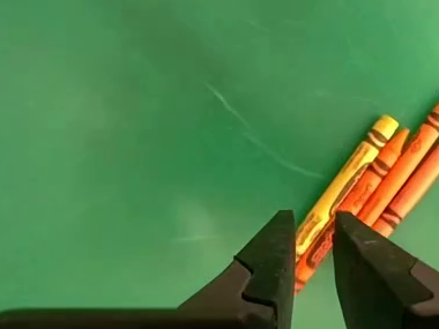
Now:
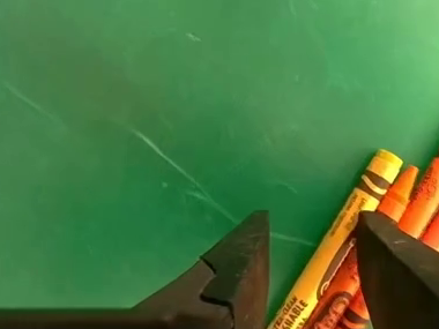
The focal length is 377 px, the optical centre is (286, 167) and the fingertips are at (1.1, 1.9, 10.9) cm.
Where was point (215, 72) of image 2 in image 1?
[269, 50]
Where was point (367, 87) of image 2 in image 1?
[377, 67]
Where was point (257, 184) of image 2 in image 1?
[293, 132]
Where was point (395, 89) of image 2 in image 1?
[398, 69]
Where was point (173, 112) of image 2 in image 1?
[238, 78]
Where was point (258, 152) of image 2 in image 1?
[295, 110]
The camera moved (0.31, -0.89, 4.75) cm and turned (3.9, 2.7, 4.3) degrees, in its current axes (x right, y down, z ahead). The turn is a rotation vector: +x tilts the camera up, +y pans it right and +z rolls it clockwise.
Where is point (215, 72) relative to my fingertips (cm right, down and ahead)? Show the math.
Match in image 1: (269, 50)
Lens distortion: small
With the camera's turn undone = (269, 50) rotated by (-3.9, -2.7, -4.3) degrees = (244, 79)
Parallax in x = 244 − 215 = 29 px
Pixels from centre = 244 − 286 = -42 px
Depth = (focal length × move right − pixels from centre × move ahead) ÷ parallax = (377 × 0.31 − (-42) × 4.75) ÷ 29 = (116.87 − (-199.5)) ÷ 29 = 316.37 ÷ 29 = 10.9 cm
Right of the camera = (x − centre x) × depth ÷ focal length = (215 − 286) × 10.9 ÷ 377 = -2.1 cm
Down from the camera = (y − centre y) × depth ÷ focal length = (72 − 167) × 10.9 ÷ 377 = -2.7 cm
From the fingertips = (right, down, depth) − fingertips = (-2.1, -2.7, 10.9) − (1.1, 1.9, 10.9) = (-3.2, -4.6, 0.0) cm
Is that point where the fingertips would close? no
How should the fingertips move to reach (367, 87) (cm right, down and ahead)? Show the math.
Match in image 1: (377, 67)
Lens distortion: small
With the camera's turn undone = (377, 67) rotated by (-3.9, -2.7, -4.3) degrees = (351, 89)
Parallax in x = 351 − 367 = -16 px
Pixels from centre = 351 − 286 = 65 px
Depth = (focal length × move right − pixels from centre × move ahead) ÷ parallax = (377 × 0.31 − 65 × 4.75) ÷ (-16) = (116.87 − 308.75) ÷ (-16) = -191.88 ÷ (-16) = 12.0 cm
Right of the camera = (x − centre x) × depth ÷ focal length = (367 − 286) × 12.0 ÷ 377 = 2.6 cm
Down from the camera = (y − centre y) × depth ÷ focal length = (87 − 167) × 12.0 ÷ 377 = -2.5 cm
From the fingertips = (right, down, depth) − fingertips = (2.6, -2.5, 12.0) − (1.1, 1.9, 10.9) = (1.5, -4.4, 1.1) cm
Is that point where the fingertips would close? no
